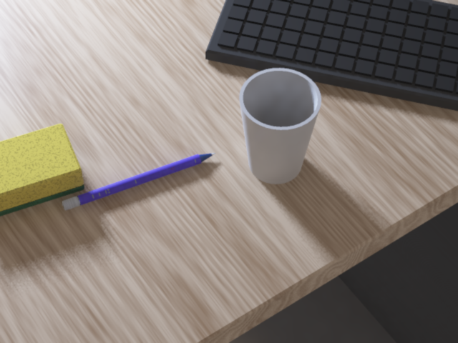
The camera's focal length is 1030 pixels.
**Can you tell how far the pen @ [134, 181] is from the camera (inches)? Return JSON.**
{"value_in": 35.2}

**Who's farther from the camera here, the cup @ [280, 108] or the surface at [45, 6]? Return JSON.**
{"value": "surface at [45, 6]"}

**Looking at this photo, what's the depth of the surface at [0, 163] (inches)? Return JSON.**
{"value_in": 34.6}

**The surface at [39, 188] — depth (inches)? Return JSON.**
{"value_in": 34.3}

